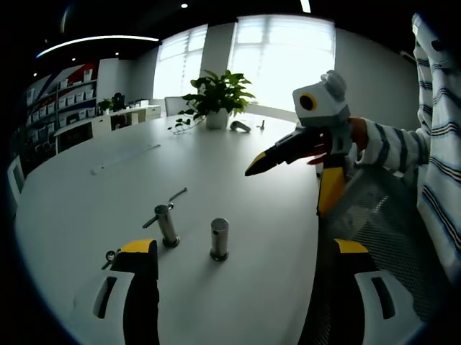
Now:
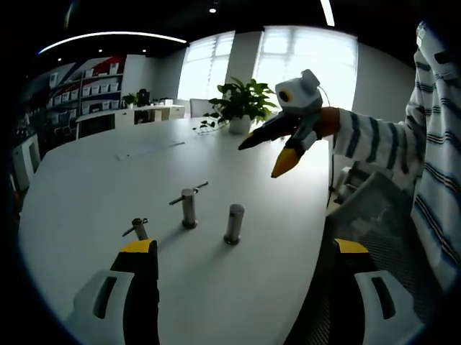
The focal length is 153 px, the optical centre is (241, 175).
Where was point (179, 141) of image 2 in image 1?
[155, 144]
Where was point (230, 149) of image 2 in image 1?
[208, 146]
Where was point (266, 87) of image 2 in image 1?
[241, 77]
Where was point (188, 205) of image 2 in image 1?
[164, 223]
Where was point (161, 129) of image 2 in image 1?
[138, 132]
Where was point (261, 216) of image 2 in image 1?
[248, 221]
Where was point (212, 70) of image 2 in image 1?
[186, 66]
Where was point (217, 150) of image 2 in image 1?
[195, 149]
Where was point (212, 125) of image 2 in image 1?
[187, 122]
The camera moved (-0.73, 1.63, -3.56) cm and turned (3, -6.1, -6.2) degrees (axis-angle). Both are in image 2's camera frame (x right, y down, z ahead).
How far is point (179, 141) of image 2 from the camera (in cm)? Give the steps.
In image 1: (155, 144)
Lens distortion: too large to triangulate
Estimated depth ≈ 60.8 cm
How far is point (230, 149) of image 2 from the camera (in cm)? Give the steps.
In image 1: (208, 146)
Lens distortion: small
Without the rotation = (208, 146) rotated by (-3, 6.1, 6.2) degrees = (228, 152)
Shift in y = 152 − 149 = 3 px, too small to triangulate
Estimated depth ≈ 61.1 cm
